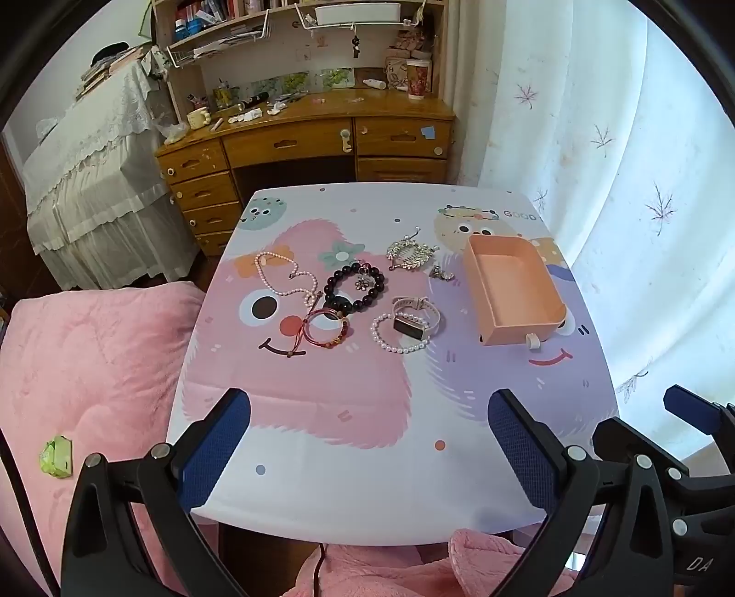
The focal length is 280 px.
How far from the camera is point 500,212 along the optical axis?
21.09 inches

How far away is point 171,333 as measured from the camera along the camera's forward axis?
0.556 meters

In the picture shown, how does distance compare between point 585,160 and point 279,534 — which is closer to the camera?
point 279,534

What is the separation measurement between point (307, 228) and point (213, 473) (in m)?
0.490

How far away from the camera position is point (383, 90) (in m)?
0.966

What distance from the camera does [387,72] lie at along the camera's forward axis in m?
0.941

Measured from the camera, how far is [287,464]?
0.287 meters

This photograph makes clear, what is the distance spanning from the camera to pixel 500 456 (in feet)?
0.922

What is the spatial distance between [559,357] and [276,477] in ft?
1.369

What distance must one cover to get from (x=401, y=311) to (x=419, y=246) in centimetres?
13.5

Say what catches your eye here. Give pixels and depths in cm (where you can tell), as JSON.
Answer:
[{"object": "empty orange drawer box", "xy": [512, 289], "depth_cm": 41.4}, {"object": "white curtain", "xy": [619, 183]}, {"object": "white pearl bracelet", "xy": [399, 335]}, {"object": "black bead bracelet", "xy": [353, 287]}, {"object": "pink quilt", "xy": [92, 368]}, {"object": "watch", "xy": [414, 317], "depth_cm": 39.0}]

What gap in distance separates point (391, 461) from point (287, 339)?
21.2 cm

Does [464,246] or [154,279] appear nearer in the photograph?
[464,246]

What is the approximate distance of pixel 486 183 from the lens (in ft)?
2.090

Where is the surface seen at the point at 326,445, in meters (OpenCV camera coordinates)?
(-0.047, 0.155, 0.301)

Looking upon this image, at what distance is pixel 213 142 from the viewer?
31.70 inches

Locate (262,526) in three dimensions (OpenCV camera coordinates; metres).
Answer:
(-0.121, 0.250, 0.242)

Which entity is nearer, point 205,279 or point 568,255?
point 568,255
